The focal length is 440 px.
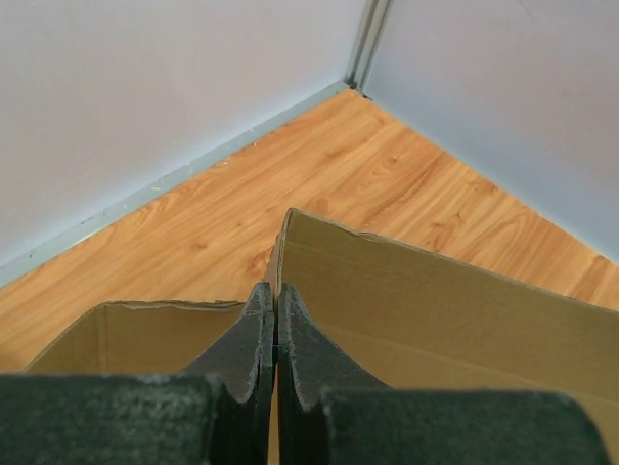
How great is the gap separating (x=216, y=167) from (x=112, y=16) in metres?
0.230

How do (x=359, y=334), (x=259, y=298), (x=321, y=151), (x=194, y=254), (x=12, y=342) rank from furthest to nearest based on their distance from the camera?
(x=321, y=151) → (x=194, y=254) → (x=12, y=342) → (x=359, y=334) → (x=259, y=298)

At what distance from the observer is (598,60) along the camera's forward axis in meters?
0.568

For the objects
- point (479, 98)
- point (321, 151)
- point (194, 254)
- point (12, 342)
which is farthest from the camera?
point (479, 98)

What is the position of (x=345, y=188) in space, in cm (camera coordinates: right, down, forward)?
(4.7, -5.8, 60.3)

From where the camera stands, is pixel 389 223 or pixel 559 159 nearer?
pixel 389 223

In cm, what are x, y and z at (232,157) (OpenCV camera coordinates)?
(-10.5, -10.2, 59.7)

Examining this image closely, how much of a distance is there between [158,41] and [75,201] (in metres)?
0.197

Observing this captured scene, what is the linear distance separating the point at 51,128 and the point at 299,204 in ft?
0.956

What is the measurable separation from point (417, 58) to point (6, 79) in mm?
581

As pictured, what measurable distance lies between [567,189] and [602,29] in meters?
0.220

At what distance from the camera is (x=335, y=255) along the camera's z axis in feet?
0.582

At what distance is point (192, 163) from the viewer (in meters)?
0.582

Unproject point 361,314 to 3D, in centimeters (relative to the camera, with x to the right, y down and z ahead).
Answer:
(2.3, 3.6, 19.6)

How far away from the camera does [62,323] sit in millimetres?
413

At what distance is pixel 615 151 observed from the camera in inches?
23.87

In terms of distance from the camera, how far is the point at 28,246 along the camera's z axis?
1.511ft

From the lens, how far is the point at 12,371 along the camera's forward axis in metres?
0.376

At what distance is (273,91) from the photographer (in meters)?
0.654

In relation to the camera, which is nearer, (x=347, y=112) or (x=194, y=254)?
(x=194, y=254)

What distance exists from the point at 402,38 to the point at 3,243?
0.629 m

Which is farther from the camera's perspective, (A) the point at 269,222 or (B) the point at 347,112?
(B) the point at 347,112

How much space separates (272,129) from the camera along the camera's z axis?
2.153 feet
